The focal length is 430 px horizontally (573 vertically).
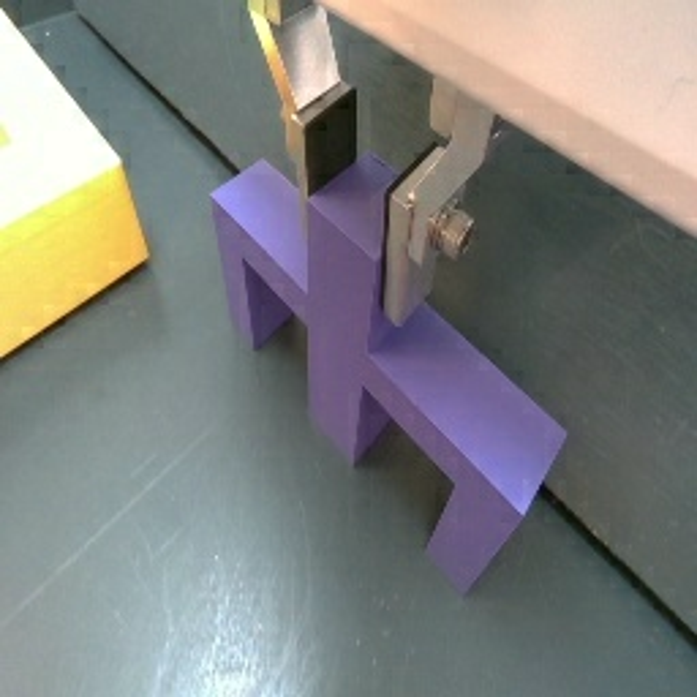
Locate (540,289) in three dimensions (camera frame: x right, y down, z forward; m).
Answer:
(0.093, -0.020, 0.197)

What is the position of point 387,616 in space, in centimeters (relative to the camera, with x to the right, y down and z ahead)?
(1.9, 8.2, 17.3)

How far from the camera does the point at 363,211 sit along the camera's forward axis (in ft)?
0.45

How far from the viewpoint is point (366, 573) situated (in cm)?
18.0

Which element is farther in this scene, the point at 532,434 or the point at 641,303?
the point at 641,303

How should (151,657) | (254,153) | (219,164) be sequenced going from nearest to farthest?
(151,657) → (254,153) → (219,164)

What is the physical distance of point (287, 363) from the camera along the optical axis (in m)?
0.23

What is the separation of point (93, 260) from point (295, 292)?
0.13 meters

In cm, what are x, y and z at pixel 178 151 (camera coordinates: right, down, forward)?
(-12.1, -11.0, 31.4)

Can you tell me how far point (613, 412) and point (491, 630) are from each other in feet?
0.29

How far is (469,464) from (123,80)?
1.223 ft

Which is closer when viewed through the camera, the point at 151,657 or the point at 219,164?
the point at 151,657

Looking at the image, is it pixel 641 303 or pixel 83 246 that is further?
pixel 83 246

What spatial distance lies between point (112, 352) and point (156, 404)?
38mm

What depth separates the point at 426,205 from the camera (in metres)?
0.11

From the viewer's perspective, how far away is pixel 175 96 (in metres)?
0.33

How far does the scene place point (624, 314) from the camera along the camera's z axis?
18.0cm

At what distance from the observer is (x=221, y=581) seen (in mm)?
175

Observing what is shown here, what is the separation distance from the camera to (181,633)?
166 mm

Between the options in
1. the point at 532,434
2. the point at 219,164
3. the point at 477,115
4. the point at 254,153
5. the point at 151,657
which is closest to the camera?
the point at 477,115

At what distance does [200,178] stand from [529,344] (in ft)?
0.76

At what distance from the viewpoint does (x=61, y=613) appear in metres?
0.17

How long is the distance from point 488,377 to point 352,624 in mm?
92
